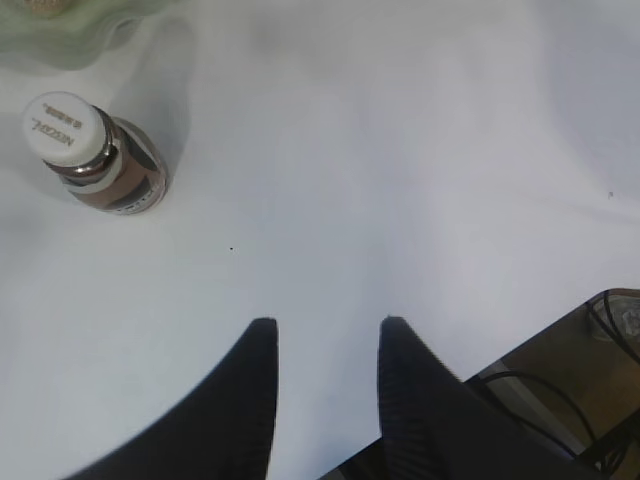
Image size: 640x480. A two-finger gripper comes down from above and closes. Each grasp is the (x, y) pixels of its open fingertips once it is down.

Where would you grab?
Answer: [[51, 197], [130, 105]]

